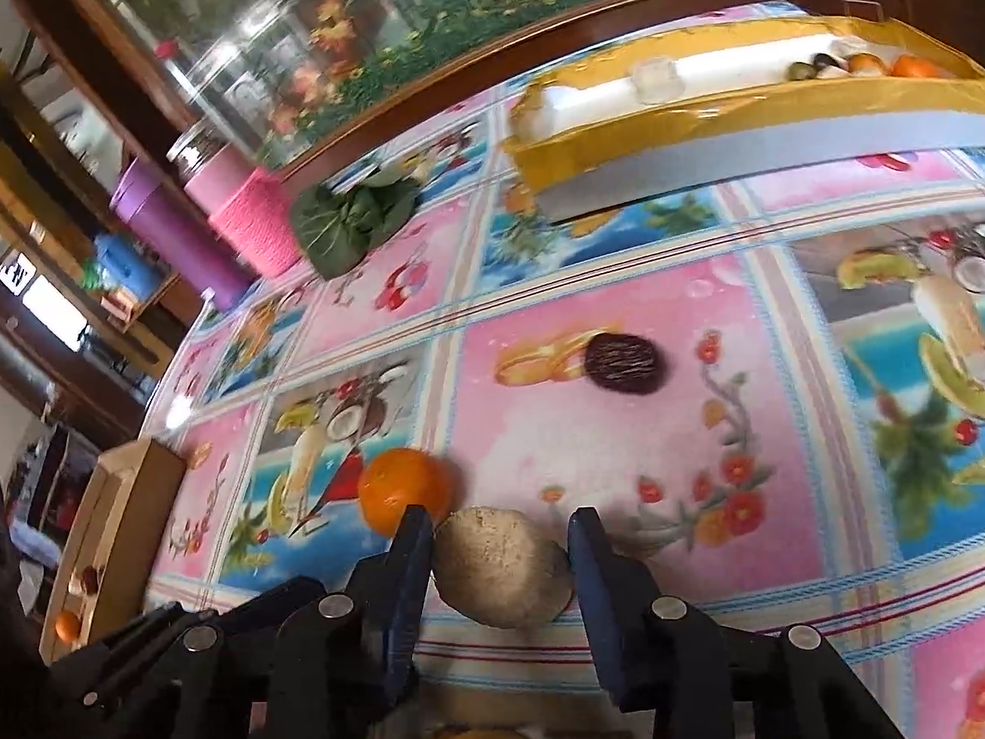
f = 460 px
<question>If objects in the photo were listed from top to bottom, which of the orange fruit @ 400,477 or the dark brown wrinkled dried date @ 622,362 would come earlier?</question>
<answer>the dark brown wrinkled dried date</answer>
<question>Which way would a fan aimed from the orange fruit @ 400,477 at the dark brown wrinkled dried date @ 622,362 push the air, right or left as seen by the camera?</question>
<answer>right</answer>
